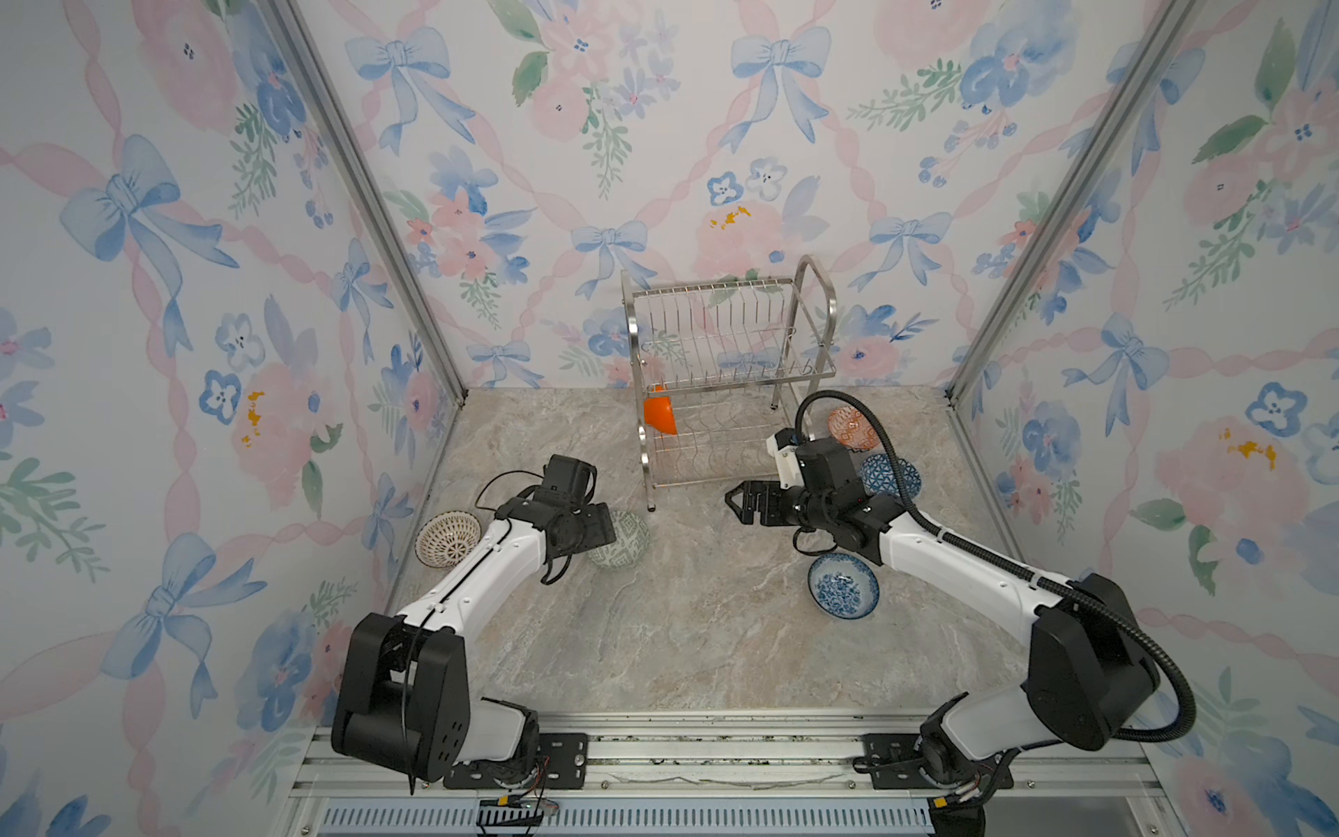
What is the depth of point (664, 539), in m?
0.987
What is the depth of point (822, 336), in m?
0.838
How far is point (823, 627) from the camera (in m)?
0.883
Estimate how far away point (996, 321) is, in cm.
106.7
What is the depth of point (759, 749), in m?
0.774
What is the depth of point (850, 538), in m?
0.624
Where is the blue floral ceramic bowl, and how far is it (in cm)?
(842, 585), 91.5 cm
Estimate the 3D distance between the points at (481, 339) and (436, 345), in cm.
9.3
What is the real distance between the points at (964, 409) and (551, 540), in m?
1.061
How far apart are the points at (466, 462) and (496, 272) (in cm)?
39.7
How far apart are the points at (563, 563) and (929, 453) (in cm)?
79.0
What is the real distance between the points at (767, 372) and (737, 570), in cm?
49.7
